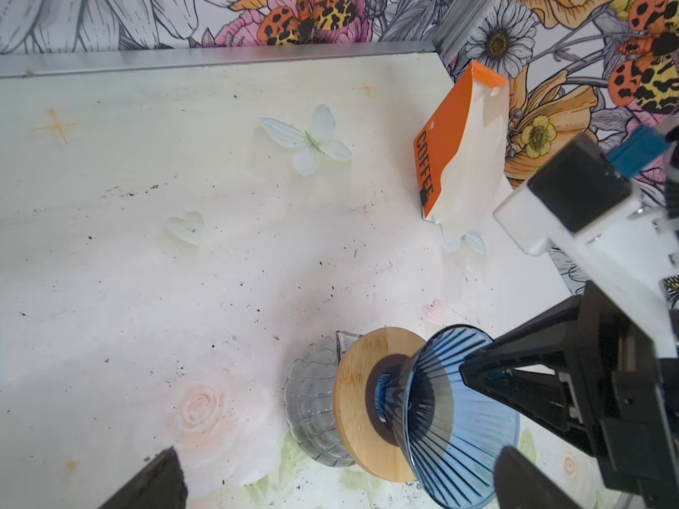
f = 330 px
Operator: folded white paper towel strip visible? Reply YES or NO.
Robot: NO
Operator: to point at the white-and-orange bag at x=461, y=154 how must the gripper move in left right and up down
No need to be exact. Use a full sentence. Answer absent if you can't see it.
Robot: Centering the claw on the white-and-orange bag at x=461, y=154 means moving it 150 millimeters right and 35 millimeters up.
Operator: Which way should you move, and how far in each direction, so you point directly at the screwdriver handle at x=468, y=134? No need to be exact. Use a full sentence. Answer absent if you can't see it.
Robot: absent
